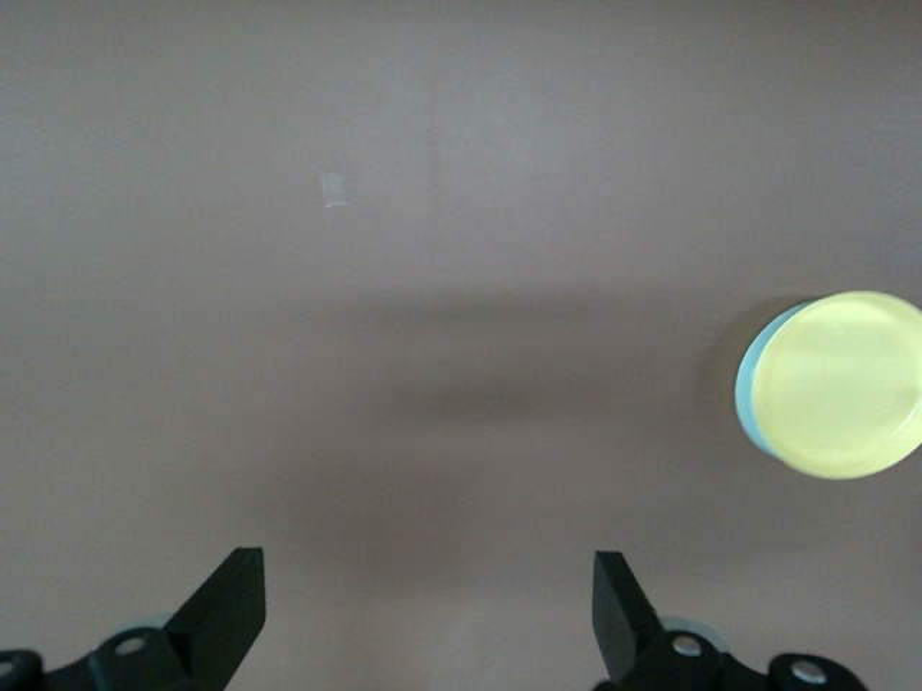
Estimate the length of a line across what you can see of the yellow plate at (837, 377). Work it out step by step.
Physical size ≈ 19.0 cm
Edges: (837, 295), (837, 477)
Size in pixels = 477 - 295 = 182 px
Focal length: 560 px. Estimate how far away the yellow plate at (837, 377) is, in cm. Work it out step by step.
Depth = focal length · physical size / size in pixels = 560 · 19.0 / 182 = 58.5 cm
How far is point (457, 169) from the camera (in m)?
0.532
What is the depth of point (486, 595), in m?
0.649
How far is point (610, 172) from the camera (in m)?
0.530
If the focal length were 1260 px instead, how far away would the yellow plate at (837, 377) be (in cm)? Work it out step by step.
Depth = focal length · physical size / size in pixels = 1260 · 19.0 / 182 = 131.5 cm
